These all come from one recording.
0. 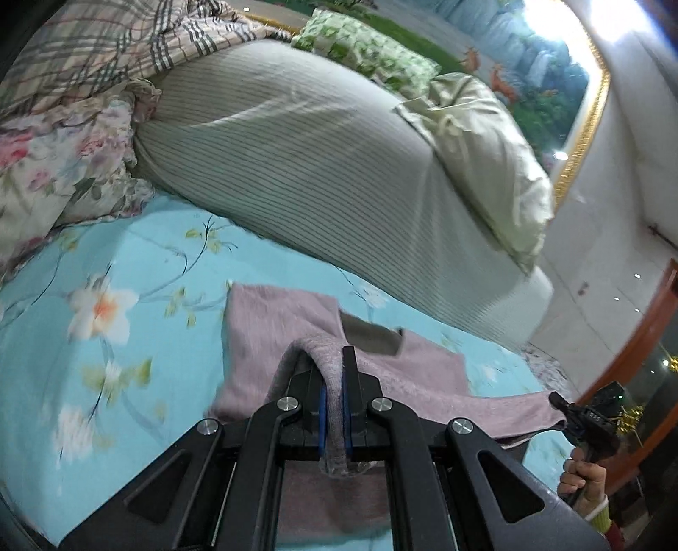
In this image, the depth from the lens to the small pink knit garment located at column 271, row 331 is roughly 0.318 metres.
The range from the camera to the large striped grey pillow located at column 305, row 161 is 0.413 metres.
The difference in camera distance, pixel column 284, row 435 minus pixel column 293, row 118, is -0.297 metres.
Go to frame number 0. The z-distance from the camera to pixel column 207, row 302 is 0.328 metres.
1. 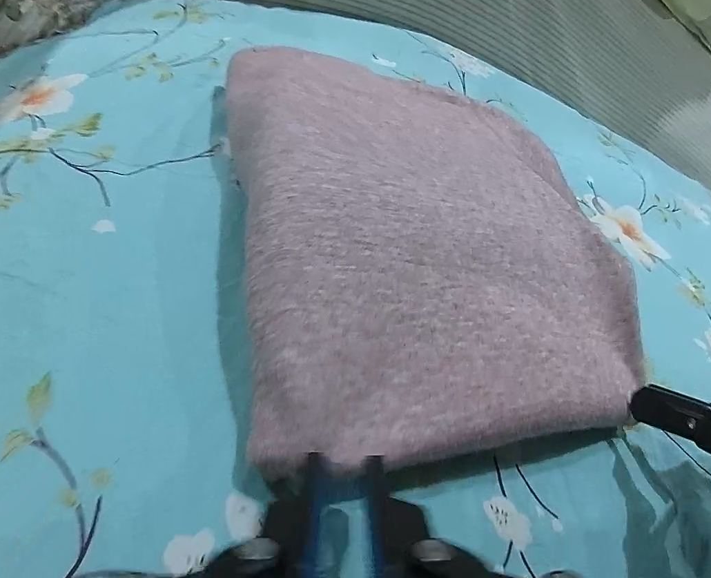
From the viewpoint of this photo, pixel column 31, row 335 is 0.140 metres away.
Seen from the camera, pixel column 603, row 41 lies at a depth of 0.476 metres.
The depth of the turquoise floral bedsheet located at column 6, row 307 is 0.144 metres.
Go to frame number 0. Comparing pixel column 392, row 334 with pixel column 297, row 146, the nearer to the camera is pixel column 297, row 146.
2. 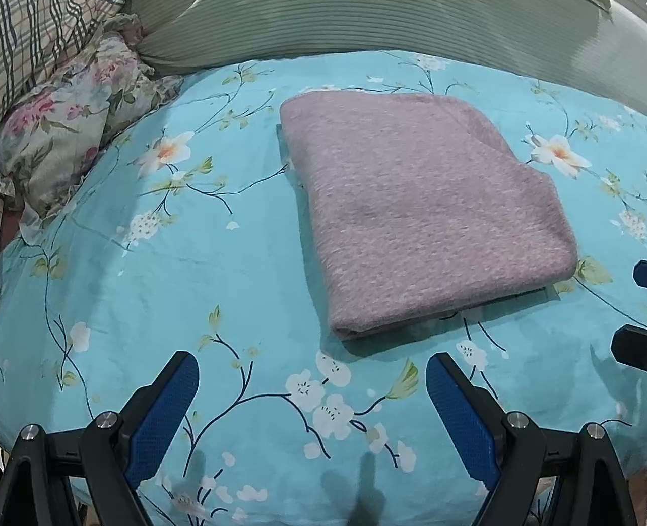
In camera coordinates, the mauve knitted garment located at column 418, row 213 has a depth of 0.232 metres.
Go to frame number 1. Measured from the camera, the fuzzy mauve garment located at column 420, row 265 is 0.173 metres away.
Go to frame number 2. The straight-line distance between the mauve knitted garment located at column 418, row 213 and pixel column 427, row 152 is 0.084 metres.
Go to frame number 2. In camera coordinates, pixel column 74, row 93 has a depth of 0.335 metres.
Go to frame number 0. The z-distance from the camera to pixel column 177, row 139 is 0.356 metres.
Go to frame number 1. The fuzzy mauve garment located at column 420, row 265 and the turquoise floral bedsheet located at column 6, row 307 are 0.184 metres apart.
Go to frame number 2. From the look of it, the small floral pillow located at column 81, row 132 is 0.355 metres from the camera.
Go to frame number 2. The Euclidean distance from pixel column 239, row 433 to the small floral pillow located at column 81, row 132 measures 0.498 metres.
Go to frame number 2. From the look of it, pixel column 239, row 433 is 0.169 metres from the camera.
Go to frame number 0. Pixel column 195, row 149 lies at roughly 0.372 metres from the camera.
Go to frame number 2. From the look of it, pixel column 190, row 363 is 0.106 metres from the camera.
